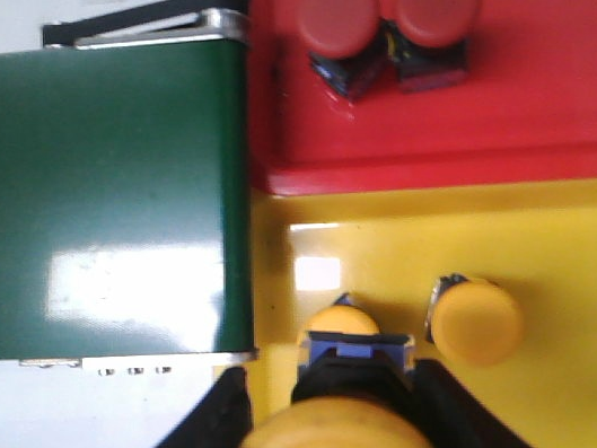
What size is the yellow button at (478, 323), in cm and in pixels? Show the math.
True span ≈ 3.7 cm
Opposite edges: (431, 323), (521, 323)
Span in the image = 521 - 431 = 90 px
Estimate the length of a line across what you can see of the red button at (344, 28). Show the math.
True span ≈ 3.5 cm
Opposite edges: (298, 28), (377, 28)
Span in the image = 377 - 298 = 79 px
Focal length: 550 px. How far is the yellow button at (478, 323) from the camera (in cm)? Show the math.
Distance = focal length × true span / span in the image = 550 × 3.7 / 90 = 22.6 cm
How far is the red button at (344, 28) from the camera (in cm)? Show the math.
Distance = focal length × true span / span in the image = 550 × 3.5 / 79 = 24.4 cm
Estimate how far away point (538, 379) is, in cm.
30.3
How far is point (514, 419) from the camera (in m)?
0.30
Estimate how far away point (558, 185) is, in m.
0.28
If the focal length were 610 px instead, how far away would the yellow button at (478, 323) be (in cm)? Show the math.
Distance = focal length × true span / span in the image = 610 × 3.7 / 90 = 25.1 cm
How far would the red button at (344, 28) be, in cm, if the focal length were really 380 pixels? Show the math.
Distance = focal length × true span / span in the image = 380 × 3.5 / 79 = 16.8 cm
